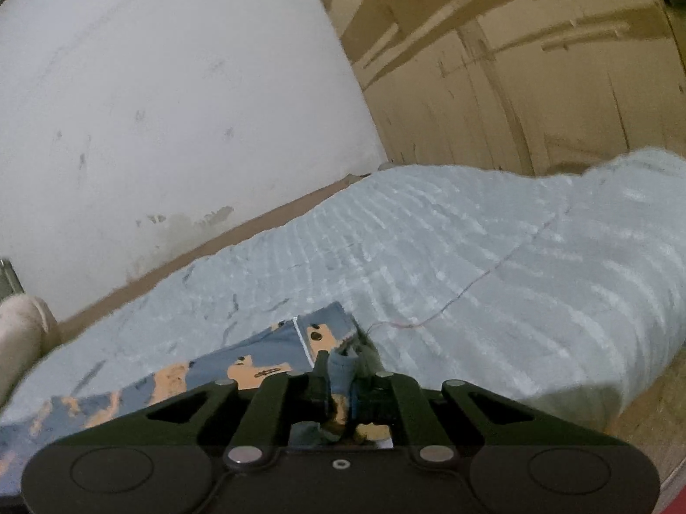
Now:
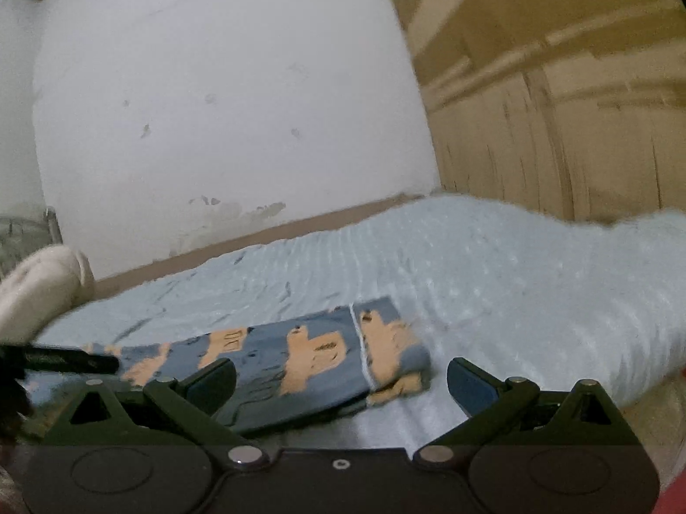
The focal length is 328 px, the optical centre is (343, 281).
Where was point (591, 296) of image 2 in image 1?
[580, 262]
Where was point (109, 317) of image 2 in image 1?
[72, 363]
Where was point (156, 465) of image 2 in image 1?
on the gripper
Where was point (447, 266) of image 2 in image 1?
[402, 247]
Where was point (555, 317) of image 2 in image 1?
[541, 296]
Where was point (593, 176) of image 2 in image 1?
[546, 123]
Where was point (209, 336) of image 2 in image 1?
[154, 376]
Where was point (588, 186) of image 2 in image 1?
[543, 134]
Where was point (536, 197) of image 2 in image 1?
[488, 154]
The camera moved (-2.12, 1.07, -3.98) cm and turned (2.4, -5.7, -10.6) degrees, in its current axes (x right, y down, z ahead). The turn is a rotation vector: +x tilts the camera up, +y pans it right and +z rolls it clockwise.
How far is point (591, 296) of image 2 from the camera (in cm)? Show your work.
Match in image 1: (580, 262)
Lens distortion: too large to triangulate
Depth by eye ≈ 16.8 cm
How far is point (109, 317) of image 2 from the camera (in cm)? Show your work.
Match in image 1: (72, 363)
Lens distortion: too large to triangulate
Depth by eye ≈ 54.1 cm
